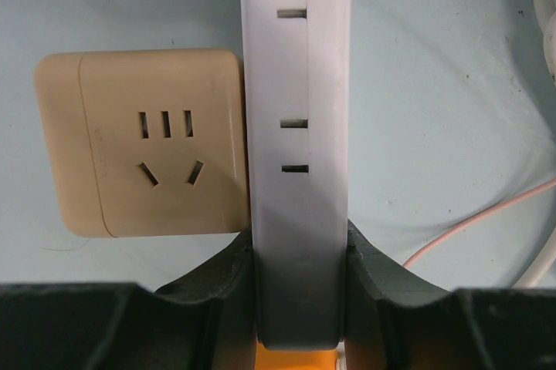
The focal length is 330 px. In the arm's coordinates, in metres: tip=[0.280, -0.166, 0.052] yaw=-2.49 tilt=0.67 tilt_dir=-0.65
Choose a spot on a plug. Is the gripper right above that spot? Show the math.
Plug: pixel (140, 108)
Spot straight below the gripper: (303, 227)
Offset right in the picture: about -0.033 m
Offset up in the picture: about 0.052 m
Picture right, in the arm's axes = (cos(yaw), sin(yaw)) = (cos(-2.49), sin(-2.49)) = (-0.795, -0.606)
Picture up, in the arm's axes = (-sin(yaw), cos(yaw)) = (0.606, -0.795)
Move = offset right * picture right + offset up * picture up = -0.033 * (-0.795, -0.606) + 0.052 * (0.606, -0.795) = (0.058, -0.021) m
Target = tip + move = (0.280, -0.166) + (0.058, -0.021) = (0.338, -0.187) m
Length of the move = sqrt(0.058^2 + (-0.021)^2) = 0.062 m
Lined up (within 0.02 m)? 0.062 >= 0.02, so no
